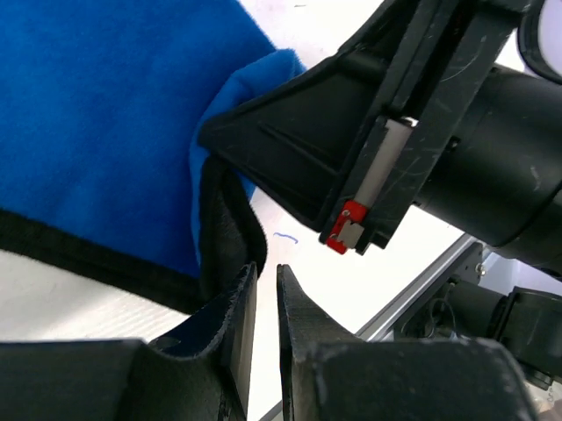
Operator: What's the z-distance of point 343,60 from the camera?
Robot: It's 12.0cm away.
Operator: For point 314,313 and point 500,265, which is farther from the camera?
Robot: Point 500,265 is farther.
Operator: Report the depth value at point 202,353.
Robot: 6.1cm from the camera.
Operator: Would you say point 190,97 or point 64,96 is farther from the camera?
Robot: point 190,97
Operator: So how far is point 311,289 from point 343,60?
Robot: approx 18.4cm
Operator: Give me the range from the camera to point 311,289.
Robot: It's roughly 26.5cm from the lens.
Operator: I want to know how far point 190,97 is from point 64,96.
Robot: It's about 5.2cm.
